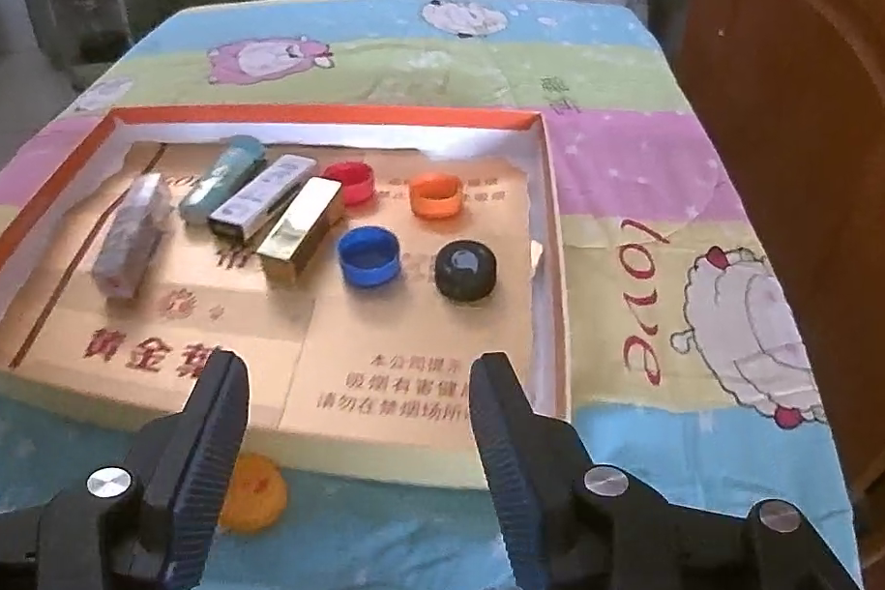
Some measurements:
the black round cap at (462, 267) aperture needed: 0.029 m.
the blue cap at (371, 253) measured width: 0.030 m.
